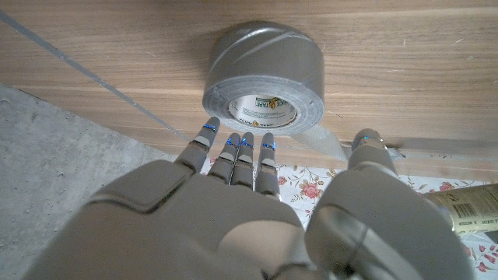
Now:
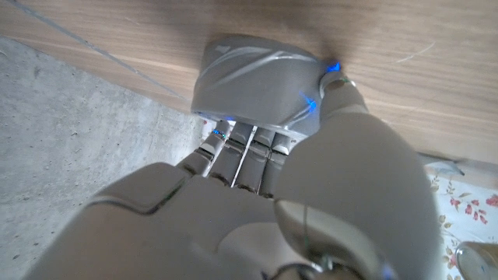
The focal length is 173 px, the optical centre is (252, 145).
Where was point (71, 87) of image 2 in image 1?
[63, 129]
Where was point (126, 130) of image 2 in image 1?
[111, 171]
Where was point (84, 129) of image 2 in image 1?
[70, 170]
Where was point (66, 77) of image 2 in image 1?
[60, 120]
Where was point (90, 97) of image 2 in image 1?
[80, 139]
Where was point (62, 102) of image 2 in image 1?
[53, 143]
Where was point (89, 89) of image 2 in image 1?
[80, 132]
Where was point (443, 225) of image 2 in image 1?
hidden
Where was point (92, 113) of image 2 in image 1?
[80, 154]
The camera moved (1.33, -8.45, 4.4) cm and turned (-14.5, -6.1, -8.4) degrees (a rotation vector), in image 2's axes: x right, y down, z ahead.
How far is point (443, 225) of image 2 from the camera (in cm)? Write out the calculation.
Same point in image 1: hidden, so can't triangulate
Depth by eye: about 56.0 cm
